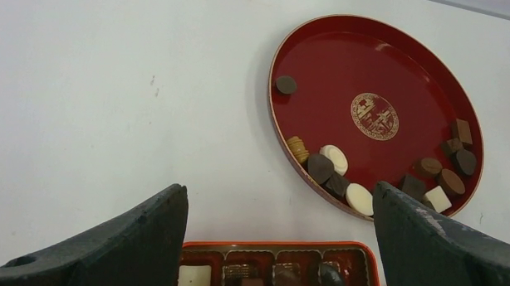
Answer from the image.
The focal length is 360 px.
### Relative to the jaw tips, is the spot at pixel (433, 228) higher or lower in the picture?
lower

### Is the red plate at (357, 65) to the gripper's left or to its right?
right

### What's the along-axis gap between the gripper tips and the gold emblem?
24.2 cm

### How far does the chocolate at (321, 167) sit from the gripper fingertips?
24.1 cm

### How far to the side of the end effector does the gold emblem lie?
right 12.2 cm

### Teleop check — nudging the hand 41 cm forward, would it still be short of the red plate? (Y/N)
N

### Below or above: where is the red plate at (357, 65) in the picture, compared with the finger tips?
above

